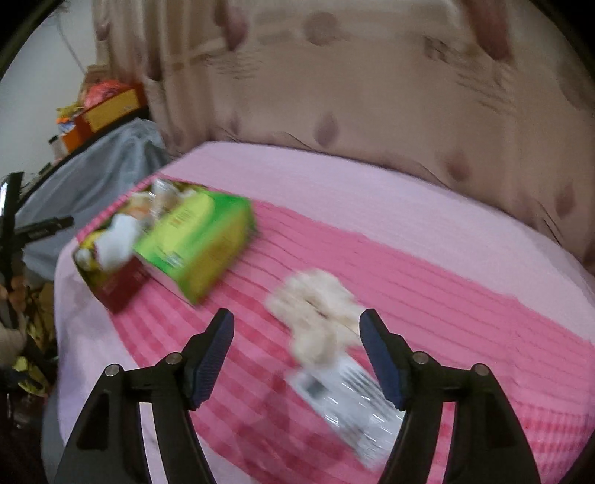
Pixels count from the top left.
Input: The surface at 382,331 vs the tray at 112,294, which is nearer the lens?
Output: The surface at 382,331
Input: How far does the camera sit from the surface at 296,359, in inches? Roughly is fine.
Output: Approximately 7 inches
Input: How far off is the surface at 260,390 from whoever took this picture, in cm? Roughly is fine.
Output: Approximately 17 centimetres
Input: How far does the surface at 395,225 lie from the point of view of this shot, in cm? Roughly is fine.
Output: Approximately 31 centimetres
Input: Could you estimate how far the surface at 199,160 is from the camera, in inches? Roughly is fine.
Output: Approximately 21 inches
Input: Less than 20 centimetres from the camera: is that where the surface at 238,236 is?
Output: No
